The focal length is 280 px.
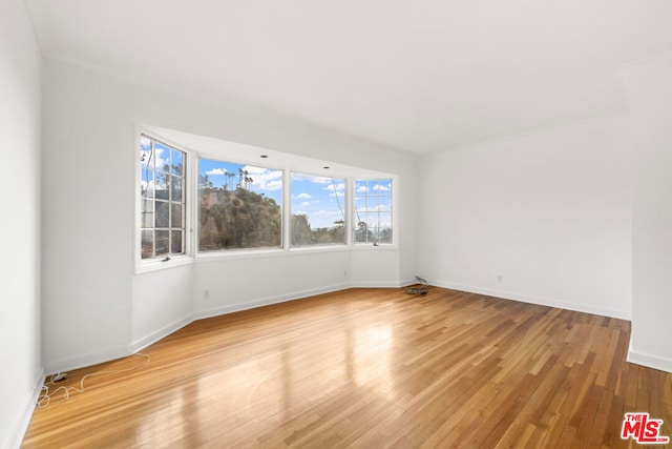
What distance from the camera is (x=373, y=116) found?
11.8 feet

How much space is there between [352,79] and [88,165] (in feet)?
8.09

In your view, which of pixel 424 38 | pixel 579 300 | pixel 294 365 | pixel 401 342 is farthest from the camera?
pixel 579 300

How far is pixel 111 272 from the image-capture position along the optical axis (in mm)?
2529

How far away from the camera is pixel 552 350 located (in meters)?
2.72

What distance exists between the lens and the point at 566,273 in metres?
4.02

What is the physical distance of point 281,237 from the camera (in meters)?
4.63

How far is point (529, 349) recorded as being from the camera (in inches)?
108

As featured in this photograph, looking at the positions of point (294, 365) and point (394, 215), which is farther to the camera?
point (394, 215)

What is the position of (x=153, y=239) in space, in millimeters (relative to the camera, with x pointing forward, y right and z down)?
(3109, -2012, 162)

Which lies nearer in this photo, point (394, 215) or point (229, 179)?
point (229, 179)

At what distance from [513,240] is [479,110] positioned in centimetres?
226

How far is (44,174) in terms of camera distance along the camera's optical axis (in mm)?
2254

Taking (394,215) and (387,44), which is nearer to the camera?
(387,44)

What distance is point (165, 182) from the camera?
3.30 metres

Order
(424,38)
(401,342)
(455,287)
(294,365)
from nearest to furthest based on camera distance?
(424,38) < (294,365) < (401,342) < (455,287)

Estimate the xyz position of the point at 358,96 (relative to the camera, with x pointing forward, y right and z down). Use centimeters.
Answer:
(303, 24, -138)

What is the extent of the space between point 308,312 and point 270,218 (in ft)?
5.31

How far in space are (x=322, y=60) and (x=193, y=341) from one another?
118 inches

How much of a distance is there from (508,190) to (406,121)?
218 centimetres

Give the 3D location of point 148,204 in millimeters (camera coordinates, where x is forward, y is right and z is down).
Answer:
(3051, -2031, -216)

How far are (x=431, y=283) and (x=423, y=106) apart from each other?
3471 millimetres

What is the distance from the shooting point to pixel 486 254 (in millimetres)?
4816
